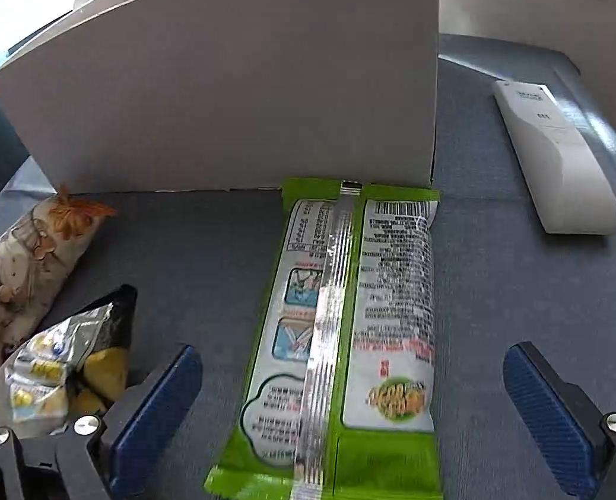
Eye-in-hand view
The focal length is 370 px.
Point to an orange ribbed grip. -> not in frame
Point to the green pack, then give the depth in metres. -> x=345, y=354, 0.12 m
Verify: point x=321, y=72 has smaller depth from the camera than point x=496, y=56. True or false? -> true
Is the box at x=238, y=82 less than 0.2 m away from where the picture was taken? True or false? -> true
